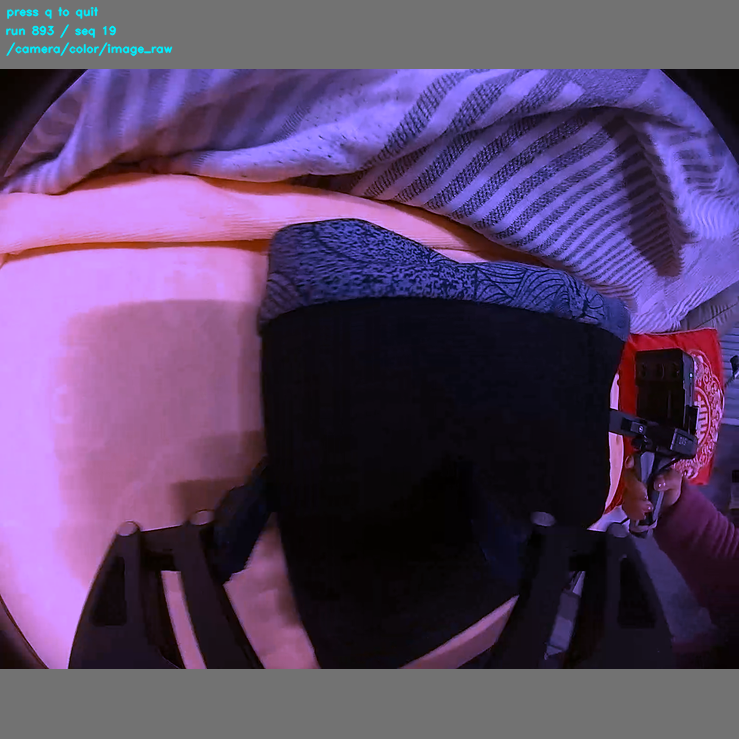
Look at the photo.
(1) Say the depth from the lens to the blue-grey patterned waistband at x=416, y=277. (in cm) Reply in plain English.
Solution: Approximately 11.3 cm.
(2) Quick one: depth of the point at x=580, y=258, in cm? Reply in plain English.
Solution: Roughly 15.8 cm.
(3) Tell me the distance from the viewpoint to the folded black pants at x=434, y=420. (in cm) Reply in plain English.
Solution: It's roughly 11.4 cm from the lens.
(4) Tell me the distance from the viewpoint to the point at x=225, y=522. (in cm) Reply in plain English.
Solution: That's 6.8 cm.
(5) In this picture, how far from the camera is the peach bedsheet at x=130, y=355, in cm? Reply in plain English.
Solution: It's 8.5 cm away.
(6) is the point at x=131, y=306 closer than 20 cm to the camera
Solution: Yes.
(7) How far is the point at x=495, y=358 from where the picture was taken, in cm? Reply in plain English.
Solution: About 12.7 cm from the camera.
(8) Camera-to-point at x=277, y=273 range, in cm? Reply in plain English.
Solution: Close to 10.6 cm.
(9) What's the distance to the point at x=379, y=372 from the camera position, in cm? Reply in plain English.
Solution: It's 10.8 cm away.
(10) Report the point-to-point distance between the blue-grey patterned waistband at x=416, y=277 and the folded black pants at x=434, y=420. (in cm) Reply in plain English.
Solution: Looks like 6.0 cm.
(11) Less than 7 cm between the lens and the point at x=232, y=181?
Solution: No.
